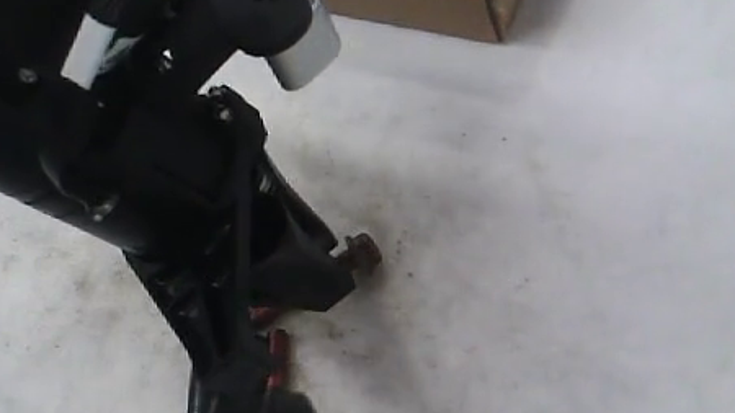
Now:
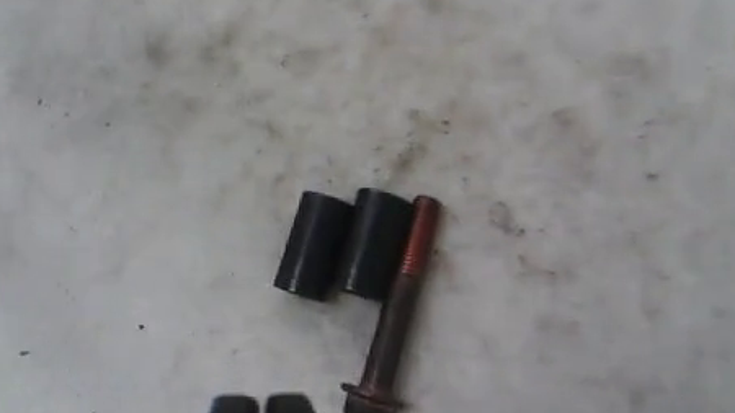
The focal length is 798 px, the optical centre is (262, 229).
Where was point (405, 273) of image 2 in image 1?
[271, 386]
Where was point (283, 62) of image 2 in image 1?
hidden
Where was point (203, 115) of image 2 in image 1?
[121, 320]
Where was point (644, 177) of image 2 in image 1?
[407, 276]
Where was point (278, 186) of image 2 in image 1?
[180, 354]
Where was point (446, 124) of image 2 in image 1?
hidden
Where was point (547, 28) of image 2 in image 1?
[326, 200]
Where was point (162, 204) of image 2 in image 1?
[104, 391]
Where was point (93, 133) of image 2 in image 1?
[48, 356]
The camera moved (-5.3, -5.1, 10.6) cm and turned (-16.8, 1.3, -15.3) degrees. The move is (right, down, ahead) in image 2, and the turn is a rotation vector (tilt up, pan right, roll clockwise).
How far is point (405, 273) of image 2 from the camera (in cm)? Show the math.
Same point in image 1: (271, 386)
Lens distortion: small
Corrected for the turn = (271, 386) rotated by (16.8, -1.3, 15.3) degrees = (243, 147)
Disparity in x = 243 - 405 = -162 px
Pixels from centre = 243 - 262 = -19 px
Depth = (focal length * move right - pixels from centre * move ahead) / disparity = (798 * (-5.3) - (-19) * 10.6) / (-162) = (-4229.4 - (-201.4)) / (-162) = -4028 / (-162) = 24.9 cm
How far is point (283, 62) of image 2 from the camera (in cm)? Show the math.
Same point in image 1: hidden, so can't triangulate
Estimated depth: about 28.8 cm
